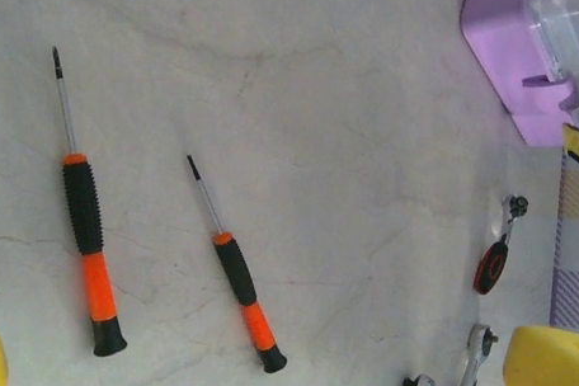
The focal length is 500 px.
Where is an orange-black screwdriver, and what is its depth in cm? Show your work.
Pixel: (81, 189)
Endpoints: (56, 48), (111, 354)
Apparent size = sqrt((111 - 56)^2 + (354 - 48)^2) = 311 px
Real size: about 14.5 cm
Depth = focal length * real size / apparent size = 500 * 14.5 / 311 = 23.3 cm
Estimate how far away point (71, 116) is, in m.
0.235
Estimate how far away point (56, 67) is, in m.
0.229
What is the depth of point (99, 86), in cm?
24.6
